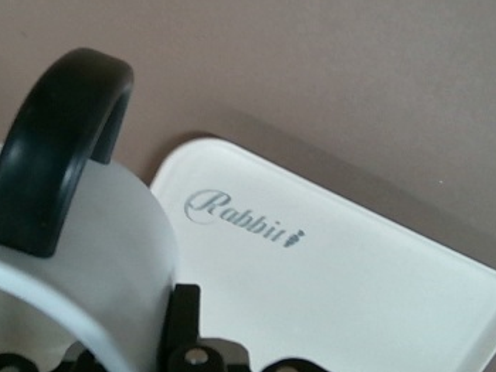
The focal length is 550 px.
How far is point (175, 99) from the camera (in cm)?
35.4
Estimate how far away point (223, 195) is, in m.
0.372
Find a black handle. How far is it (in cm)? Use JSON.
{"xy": [68, 122], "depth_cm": 10.6}
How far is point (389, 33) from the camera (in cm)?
36.1
